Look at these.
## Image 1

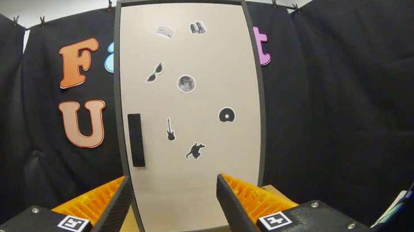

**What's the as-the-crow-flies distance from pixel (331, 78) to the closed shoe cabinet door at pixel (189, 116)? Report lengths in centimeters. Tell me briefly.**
Roughly 102.2 centimetres in a straight line.

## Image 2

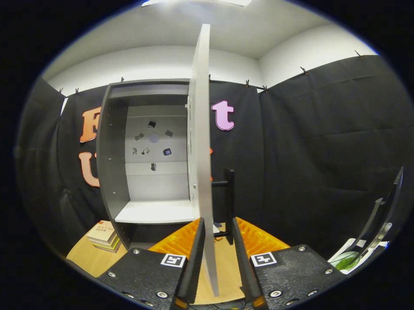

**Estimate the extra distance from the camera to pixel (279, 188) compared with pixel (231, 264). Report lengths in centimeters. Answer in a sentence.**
Pixel (279, 188) is farther by 56.6 centimetres.

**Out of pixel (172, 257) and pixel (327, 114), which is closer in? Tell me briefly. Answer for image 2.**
pixel (172, 257)

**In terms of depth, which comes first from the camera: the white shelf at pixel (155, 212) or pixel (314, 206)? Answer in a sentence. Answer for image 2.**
The white shelf at pixel (155, 212) is nearer.

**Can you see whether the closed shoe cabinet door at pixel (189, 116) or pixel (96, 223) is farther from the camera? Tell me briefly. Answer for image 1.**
The closed shoe cabinet door at pixel (189, 116), I'd say.

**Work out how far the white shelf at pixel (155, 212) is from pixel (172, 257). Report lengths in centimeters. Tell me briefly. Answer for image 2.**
~55.5 centimetres

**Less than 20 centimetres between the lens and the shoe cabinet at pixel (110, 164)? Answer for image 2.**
No

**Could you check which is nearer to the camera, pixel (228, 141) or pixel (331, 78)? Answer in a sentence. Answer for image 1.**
Pixel (228, 141) is in front.

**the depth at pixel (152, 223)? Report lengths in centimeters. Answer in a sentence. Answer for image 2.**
The camera is 46.1 centimetres from pixel (152, 223).

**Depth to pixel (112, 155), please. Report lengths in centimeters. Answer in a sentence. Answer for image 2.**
The depth is 51.5 centimetres.

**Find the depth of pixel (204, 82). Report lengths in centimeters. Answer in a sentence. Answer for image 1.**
I'd say 42.7 centimetres.

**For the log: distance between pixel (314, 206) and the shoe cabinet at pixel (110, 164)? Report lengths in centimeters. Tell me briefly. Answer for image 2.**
About 119.6 centimetres, straight-line.

